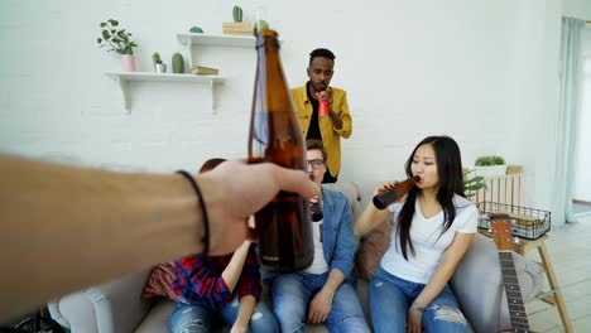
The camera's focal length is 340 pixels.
[INFO] farther from lens, the sofa cushion at [371, 251] or the man in yellow jacket at [334, 115]: man in yellow jacket
[INFO] farther from lens, the spot at pixel [378, 15] or the white wall shelf at [163, 78]: spot at pixel [378, 15]
[INFO] farther from lens, the spot at pixel [58, 236] or the beer bottle in woman's hand at [394, 193]: beer bottle in woman's hand at [394, 193]
[INFO] farther from lens, the spot at pixel [147, 13] or the spot at pixel [394, 136]: spot at pixel [394, 136]
